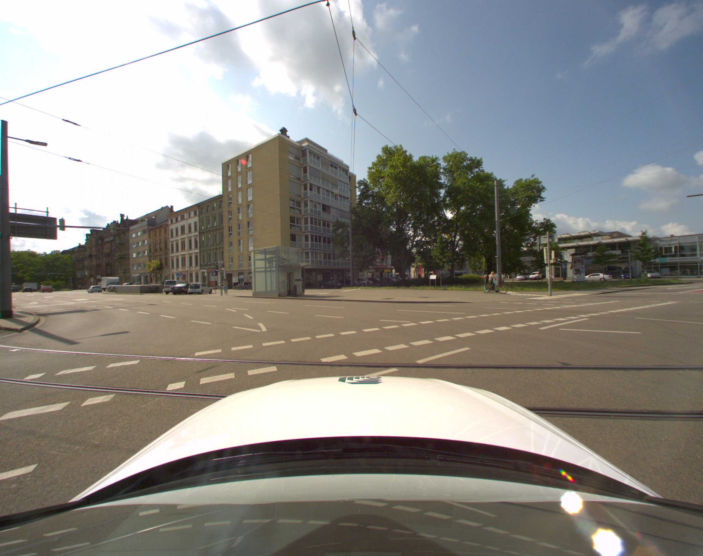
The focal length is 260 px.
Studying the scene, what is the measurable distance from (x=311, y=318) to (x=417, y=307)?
5.29 m

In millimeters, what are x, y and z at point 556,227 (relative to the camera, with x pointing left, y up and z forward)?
(-31384, 7638, 41341)

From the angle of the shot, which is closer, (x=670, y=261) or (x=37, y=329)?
(x=37, y=329)

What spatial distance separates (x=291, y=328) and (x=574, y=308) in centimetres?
1110

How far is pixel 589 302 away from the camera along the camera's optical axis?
13.0 m

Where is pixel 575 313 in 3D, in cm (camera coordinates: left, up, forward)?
(-772, -129, 928)

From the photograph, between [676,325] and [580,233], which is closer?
[676,325]

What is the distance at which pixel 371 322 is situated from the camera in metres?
8.58

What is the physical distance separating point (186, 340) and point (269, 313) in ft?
15.6

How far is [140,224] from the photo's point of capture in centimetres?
7427

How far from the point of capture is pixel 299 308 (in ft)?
44.2

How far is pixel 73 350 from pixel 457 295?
19.5 m

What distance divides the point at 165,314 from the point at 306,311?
284 inches

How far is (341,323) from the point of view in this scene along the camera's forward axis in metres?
8.48

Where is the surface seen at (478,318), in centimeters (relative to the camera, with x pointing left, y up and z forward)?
(-408, -137, 879)

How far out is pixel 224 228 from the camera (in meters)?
48.3

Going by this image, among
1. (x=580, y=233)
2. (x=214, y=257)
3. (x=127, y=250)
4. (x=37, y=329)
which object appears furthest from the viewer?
(x=127, y=250)

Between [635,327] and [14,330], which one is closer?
[635,327]

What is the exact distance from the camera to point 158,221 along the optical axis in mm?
70499

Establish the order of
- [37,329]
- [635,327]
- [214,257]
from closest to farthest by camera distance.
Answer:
[635,327] → [37,329] → [214,257]

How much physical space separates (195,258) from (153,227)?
26.9 m

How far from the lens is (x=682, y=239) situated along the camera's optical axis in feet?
153

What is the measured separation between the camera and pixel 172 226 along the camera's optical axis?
60.3 metres
